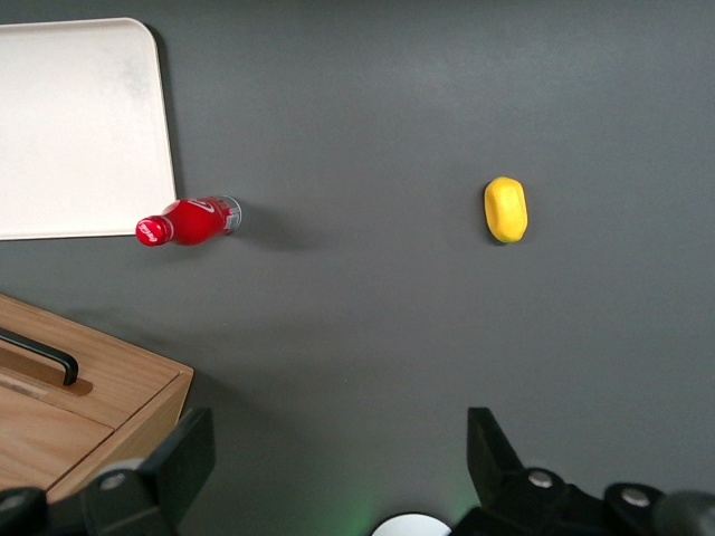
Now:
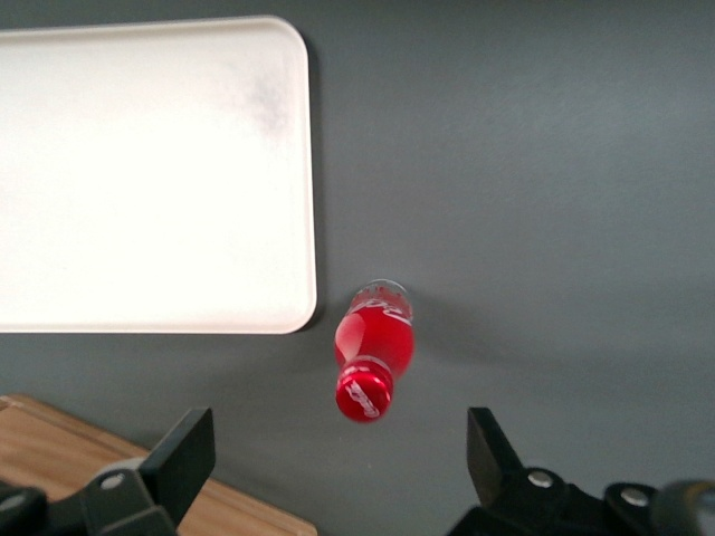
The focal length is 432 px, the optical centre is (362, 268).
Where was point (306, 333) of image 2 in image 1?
hidden
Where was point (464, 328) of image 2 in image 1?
[277, 226]
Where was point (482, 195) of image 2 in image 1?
[281, 135]
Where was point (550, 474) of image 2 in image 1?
on the gripper
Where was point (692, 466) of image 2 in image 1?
[433, 313]
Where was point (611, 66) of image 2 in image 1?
[358, 44]
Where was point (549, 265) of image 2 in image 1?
[329, 181]
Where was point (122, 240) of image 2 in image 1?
[44, 175]
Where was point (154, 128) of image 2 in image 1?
[58, 96]
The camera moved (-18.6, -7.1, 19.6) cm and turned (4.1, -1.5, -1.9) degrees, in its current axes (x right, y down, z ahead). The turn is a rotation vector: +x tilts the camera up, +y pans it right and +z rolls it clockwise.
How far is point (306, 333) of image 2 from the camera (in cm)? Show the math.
Same point in image 1: hidden, so can't triangulate
Depth by eye ≈ 39.2 cm
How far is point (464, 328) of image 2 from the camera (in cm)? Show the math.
Same point in image 1: (277, 226)
Lens distortion: small
Corrected for the turn = (277, 226) rotated by (-4.1, 1.5, 1.9) degrees = (290, 255)
Parallax in x = 290 - 464 = -174 px
Pixels from centre = 290 - 362 = -72 px
Depth = (focal length × move right - pixels from centre × move ahead) / parallax = (432 × (-18.6) - (-72) × 19.6) / (-174) = (-8035.2 - (-1411.2)) / (-174) = -6624 / (-174) = 38.1 cm
